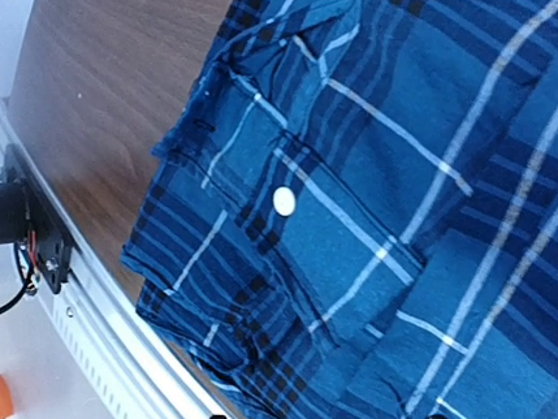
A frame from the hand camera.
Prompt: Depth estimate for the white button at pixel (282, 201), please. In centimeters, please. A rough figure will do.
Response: Roughly 19 centimeters

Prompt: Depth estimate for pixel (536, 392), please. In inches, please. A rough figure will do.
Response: Roughly 5 inches

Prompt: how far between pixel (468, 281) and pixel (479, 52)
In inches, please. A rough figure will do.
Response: Roughly 3 inches

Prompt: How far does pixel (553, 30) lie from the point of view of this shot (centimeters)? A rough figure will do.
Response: Roughly 12 centimeters

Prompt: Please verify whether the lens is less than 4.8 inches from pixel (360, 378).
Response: No

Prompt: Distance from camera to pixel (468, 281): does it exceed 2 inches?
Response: Yes

